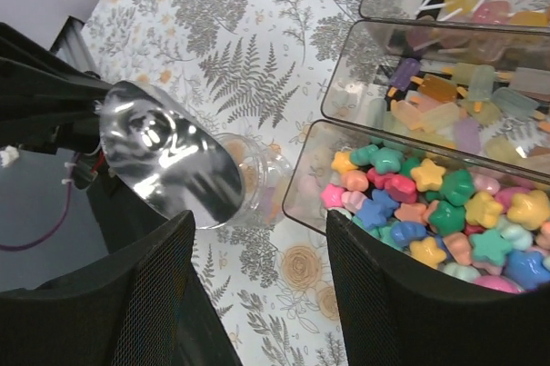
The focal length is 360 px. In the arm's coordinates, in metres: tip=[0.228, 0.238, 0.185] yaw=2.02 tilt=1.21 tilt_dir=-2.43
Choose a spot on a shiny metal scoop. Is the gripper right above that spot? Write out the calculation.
Shiny metal scoop: at (158, 149)
Where the gripper would land: (383, 239)
Gap right in the picture ≈ -0.067 m
Gap up in the picture ≈ 0.042 m
Picture right, in the arm's axes = (cos(yaw), sin(yaw)) = (cos(2.02), sin(2.02)) = (-0.434, 0.901)
Picture up, in the arm's axes = (-sin(yaw), cos(yaw)) = (-0.901, -0.434)
Move = gap right × picture right + gap up × picture up = -0.067 × (-0.434, 0.901) + 0.042 × (-0.901, -0.434) = (-0.009, -0.079) m
New position = tip + move = (0.228, 0.238) + (-0.009, -0.079) = (0.219, 0.159) m
Distance to move = √((-0.009)² + (-0.079)²) = 0.080 m
Lined up (within 0.02 m)? 0.080 ≥ 0.02, so no
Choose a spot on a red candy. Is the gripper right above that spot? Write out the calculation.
Red candy: at (401, 187)
Where the gripper would land: (383, 239)
Gap right in the picture ≈ 0.025 m
Gap up in the picture ≈ 0.034 m
Picture right, in the arm's axes = (cos(yaw), sin(yaw)) = (cos(2.02), sin(2.02)) = (-0.434, 0.901)
Picture up, in the arm's axes = (-sin(yaw), cos(yaw)) = (-0.901, -0.434)
Move = gap right × picture right + gap up × picture up = 0.025 × (-0.434, 0.901) + 0.034 × (-0.901, -0.434) = (-0.041, 0.008) m
New position = tip + move = (0.228, 0.238) + (-0.041, 0.008) = (0.187, 0.246) m
Distance to move = √((-0.041)² + 0.008²) = 0.042 m
Lined up (within 0.02 m)? 0.042 ≥ 0.02, so no
